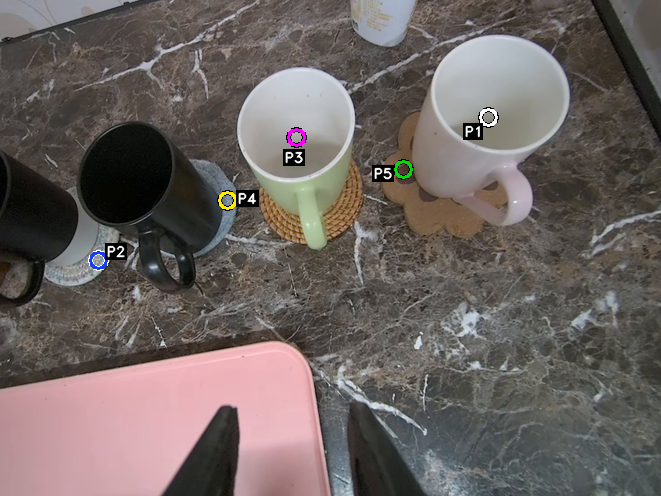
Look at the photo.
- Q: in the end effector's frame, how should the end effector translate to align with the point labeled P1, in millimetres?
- Right: 158 mm; up: 68 mm
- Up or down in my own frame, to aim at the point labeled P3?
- Up
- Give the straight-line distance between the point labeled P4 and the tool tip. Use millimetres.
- 253 mm
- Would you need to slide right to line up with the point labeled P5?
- Yes
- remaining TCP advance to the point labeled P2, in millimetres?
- 219 mm
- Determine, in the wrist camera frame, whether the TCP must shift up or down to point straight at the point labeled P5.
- Up
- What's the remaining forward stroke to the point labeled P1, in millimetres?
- 204 mm
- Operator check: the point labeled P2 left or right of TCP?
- Left
